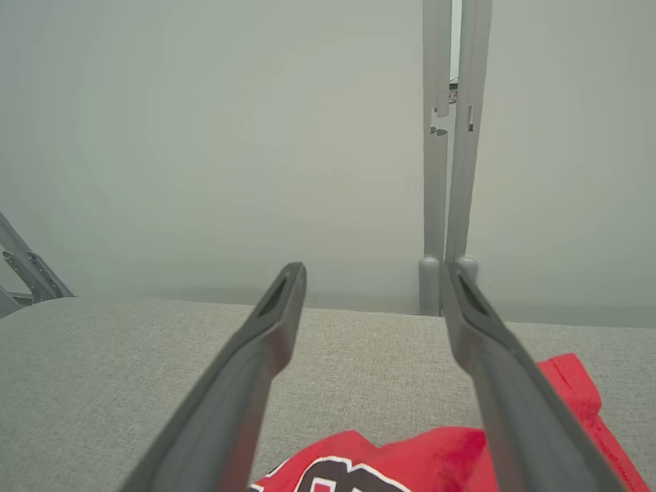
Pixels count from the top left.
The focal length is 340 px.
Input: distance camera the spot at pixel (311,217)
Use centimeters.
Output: ~61.8 cm
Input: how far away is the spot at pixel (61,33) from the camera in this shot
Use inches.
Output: ~20.6 in
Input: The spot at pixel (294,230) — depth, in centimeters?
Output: ~64.5 cm
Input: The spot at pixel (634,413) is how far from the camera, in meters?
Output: ~0.237 m
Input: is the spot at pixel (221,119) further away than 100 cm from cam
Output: Nope
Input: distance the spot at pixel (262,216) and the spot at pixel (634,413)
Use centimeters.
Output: ~57.8 cm
